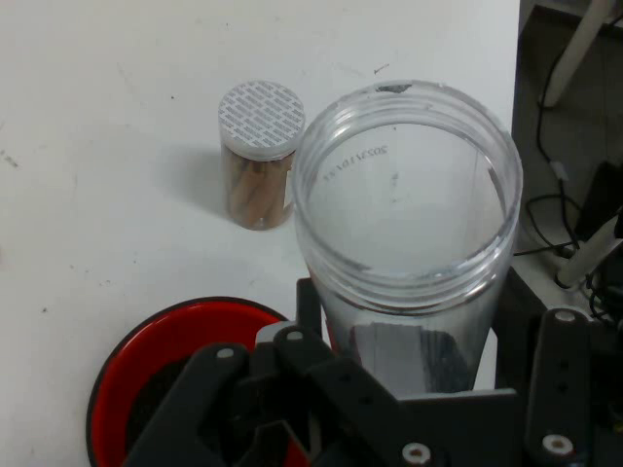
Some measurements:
<question>More than 4 centimetres wide: is that true of the white lid?</question>
<answer>yes</answer>
<question>The red plate — depth? Use cm. No need to be exact.</question>
<answer>42 centimetres</answer>
